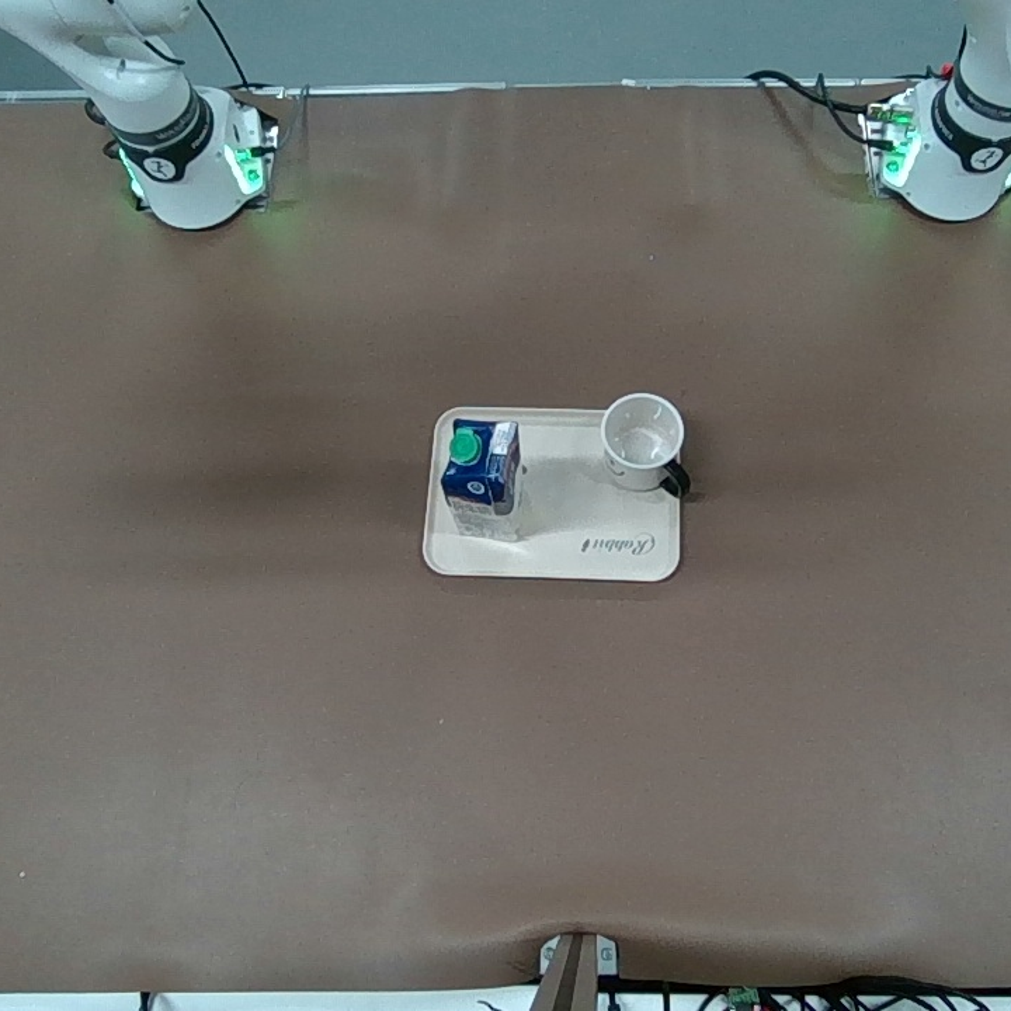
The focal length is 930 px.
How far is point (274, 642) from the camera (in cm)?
108.2
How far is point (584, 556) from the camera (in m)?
1.11
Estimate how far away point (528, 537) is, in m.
1.11
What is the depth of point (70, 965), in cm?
96.4
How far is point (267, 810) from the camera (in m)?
1.01
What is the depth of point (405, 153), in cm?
132.1
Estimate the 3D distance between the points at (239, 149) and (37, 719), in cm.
78.3
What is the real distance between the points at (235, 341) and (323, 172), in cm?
28.8
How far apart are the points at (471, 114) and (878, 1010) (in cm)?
123.4
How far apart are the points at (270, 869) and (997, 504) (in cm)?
93.6
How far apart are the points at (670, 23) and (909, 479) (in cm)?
180.7
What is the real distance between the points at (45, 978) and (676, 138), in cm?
127.6
